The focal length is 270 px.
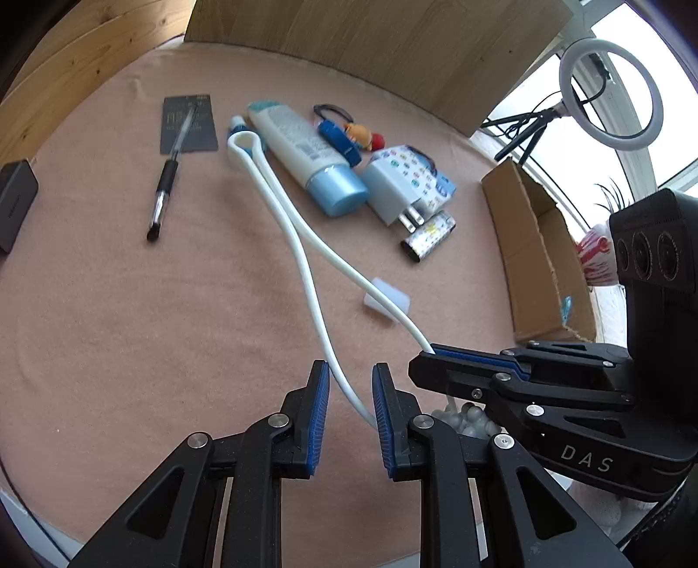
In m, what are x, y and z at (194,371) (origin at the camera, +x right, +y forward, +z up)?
(-0.083, 0.122, -0.039)

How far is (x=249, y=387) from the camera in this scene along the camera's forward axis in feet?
0.436

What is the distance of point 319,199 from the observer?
0.177m

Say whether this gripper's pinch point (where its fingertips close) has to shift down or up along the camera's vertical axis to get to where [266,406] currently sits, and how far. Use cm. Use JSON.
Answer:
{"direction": "down", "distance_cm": 2.5}

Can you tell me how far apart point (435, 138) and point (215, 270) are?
0.352 meters

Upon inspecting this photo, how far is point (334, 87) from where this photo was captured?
27.8 centimetres

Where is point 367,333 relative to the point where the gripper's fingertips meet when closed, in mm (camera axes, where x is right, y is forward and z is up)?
(11, 46, 11)

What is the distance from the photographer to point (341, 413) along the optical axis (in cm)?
15.0

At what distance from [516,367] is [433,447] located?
2.99 inches

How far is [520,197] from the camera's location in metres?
0.267

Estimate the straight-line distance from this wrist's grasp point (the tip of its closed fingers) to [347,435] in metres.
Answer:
0.051

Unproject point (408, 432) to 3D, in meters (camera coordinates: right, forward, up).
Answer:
(0.018, 0.076, -0.043)

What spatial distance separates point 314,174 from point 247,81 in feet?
0.623

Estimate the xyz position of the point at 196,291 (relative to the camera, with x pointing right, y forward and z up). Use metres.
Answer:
(-0.088, 0.136, 0.003)

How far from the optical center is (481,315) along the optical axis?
9.31 inches

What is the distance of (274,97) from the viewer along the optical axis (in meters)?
0.222

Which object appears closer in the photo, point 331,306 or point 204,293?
point 204,293

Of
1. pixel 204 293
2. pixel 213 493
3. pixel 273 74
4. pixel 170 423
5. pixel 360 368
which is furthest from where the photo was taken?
pixel 273 74

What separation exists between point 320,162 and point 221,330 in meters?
0.130

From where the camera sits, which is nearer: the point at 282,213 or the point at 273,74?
the point at 282,213

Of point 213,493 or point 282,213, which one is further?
point 282,213

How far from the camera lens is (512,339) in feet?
0.820

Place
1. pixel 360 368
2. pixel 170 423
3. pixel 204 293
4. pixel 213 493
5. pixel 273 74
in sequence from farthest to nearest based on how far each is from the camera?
pixel 273 74 > pixel 360 368 > pixel 204 293 > pixel 170 423 > pixel 213 493

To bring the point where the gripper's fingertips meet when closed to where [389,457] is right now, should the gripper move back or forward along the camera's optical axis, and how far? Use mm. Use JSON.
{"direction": "back", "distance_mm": 62}

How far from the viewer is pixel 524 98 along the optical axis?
404 mm

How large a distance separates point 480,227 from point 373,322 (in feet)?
0.674

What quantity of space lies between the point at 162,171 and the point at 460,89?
46.1cm
